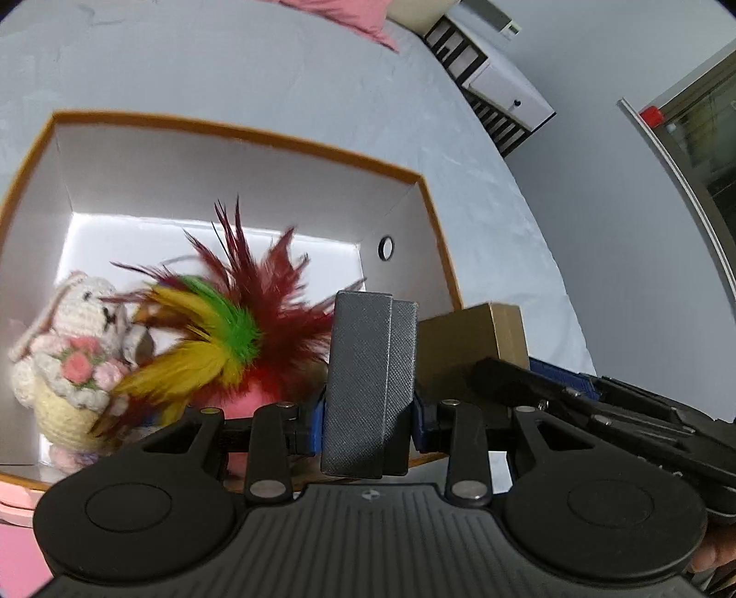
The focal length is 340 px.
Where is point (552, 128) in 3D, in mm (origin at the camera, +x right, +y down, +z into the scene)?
(773, -774, 1150)

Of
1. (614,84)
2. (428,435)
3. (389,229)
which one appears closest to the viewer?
(428,435)

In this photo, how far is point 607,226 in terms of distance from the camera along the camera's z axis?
105.1 centimetres

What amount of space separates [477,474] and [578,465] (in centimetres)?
2.4

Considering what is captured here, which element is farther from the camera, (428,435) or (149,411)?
(149,411)

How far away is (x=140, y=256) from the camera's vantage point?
0.237m

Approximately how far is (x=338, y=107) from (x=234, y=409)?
48.5cm

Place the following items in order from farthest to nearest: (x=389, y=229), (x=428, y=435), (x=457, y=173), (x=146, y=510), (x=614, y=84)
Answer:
(x=614, y=84), (x=457, y=173), (x=389, y=229), (x=428, y=435), (x=146, y=510)

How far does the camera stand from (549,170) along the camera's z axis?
3.930 feet

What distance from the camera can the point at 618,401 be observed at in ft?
0.487

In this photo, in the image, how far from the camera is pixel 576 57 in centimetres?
97.4

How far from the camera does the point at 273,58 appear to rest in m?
0.456

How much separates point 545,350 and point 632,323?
872 millimetres

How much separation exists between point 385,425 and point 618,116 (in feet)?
4.941

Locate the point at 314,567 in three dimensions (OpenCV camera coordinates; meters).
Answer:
(-0.008, 0.038, 0.040)

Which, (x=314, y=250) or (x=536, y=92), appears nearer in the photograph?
(x=314, y=250)

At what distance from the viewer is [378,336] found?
0.425 ft

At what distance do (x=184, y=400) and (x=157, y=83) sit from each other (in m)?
0.426

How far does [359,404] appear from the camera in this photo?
0.404ft

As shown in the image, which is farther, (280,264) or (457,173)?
(457,173)

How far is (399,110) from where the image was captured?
1.893 ft

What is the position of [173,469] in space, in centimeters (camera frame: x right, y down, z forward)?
(-4.3, 3.5, 6.1)

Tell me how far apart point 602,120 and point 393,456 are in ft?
4.941
